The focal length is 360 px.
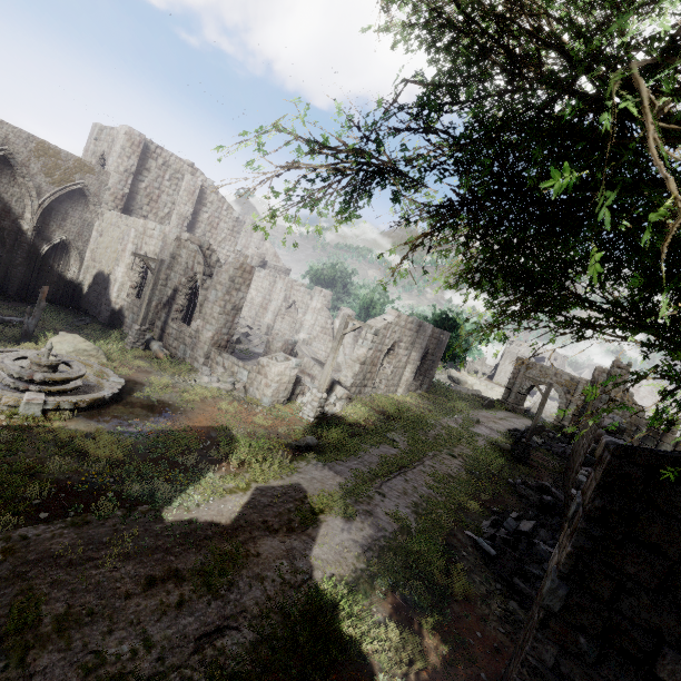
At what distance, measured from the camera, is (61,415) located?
30.1ft

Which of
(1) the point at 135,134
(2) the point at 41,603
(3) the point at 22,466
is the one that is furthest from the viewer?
(1) the point at 135,134

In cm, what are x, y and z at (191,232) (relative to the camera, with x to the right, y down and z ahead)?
(-1299, -951, 3111)

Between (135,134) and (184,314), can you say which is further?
(135,134)

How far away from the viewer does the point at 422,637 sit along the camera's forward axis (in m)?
6.47

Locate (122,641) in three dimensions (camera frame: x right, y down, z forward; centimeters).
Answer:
(-286, 395, 476)

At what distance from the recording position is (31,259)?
2302 centimetres

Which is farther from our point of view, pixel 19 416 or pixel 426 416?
pixel 426 416

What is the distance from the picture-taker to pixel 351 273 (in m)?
52.7

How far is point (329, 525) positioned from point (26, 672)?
553 centimetres

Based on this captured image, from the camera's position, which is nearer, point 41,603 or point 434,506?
point 41,603

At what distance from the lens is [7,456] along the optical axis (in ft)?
24.1

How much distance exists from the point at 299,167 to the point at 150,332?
20154 mm

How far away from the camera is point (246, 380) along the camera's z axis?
53.2ft

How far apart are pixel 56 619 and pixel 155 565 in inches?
55.2

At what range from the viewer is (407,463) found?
13.7 meters

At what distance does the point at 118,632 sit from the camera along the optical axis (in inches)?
191

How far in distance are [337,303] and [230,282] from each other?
2624 centimetres

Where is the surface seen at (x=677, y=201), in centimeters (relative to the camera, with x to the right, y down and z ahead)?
(90, -37, 94)

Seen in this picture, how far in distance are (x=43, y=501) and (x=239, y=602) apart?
13.4 ft

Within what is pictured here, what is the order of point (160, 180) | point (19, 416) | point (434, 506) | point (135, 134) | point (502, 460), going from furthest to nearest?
point (160, 180) → point (135, 134) → point (502, 460) → point (434, 506) → point (19, 416)

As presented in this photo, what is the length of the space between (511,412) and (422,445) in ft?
85.0

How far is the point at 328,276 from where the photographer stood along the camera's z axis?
50.1m
